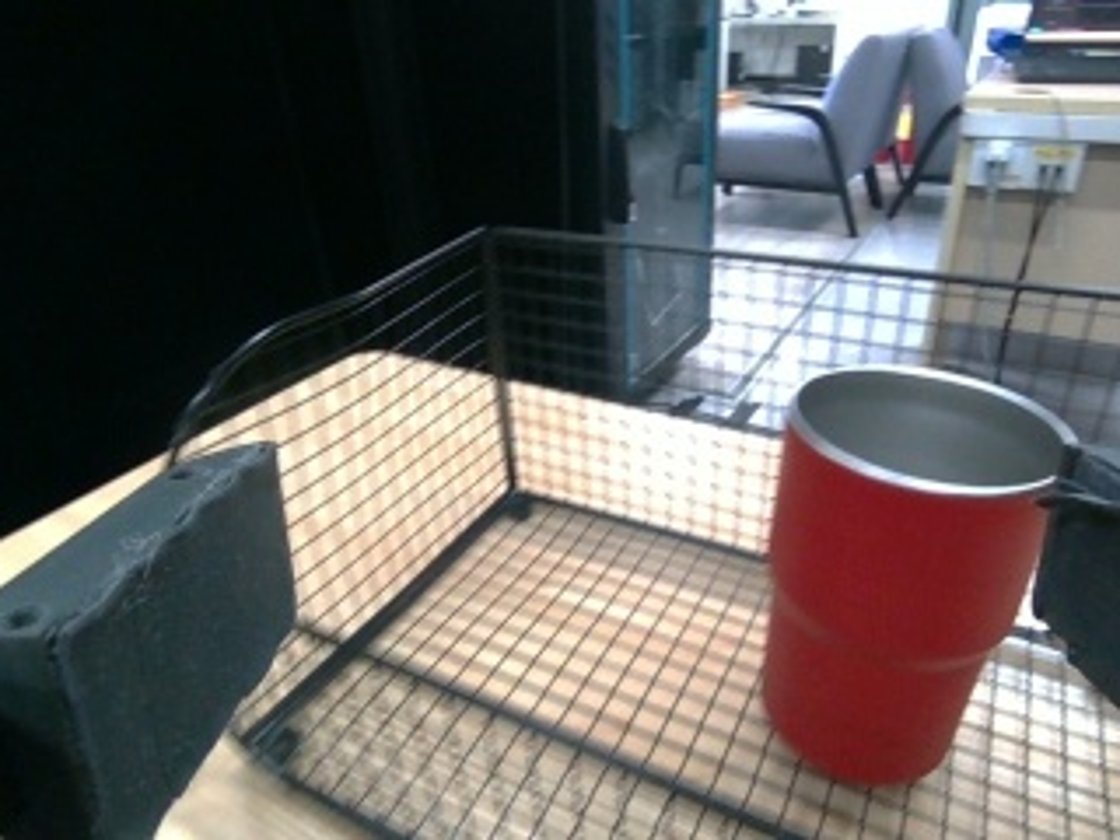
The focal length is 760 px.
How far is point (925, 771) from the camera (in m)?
0.268
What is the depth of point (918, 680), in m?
0.235
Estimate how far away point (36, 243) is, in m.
0.985
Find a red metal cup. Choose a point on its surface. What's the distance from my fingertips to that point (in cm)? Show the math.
Where the fingertips would meet: pixel (657, 464), depth ≈ 11.2 cm
Red metal cup: pixel (908, 579), depth ≈ 21.2 cm
Forward = object depth − fingertip depth = 21.2 − 11.2 = 10.0 cm
Right of the fingertips ≈ 7.8 cm
Down from the fingertips ≈ 3.8 cm
Total distance = √(forward² + right² + down²) = √(10.0² + 7.8² + 3.8²) = 13.2 cm
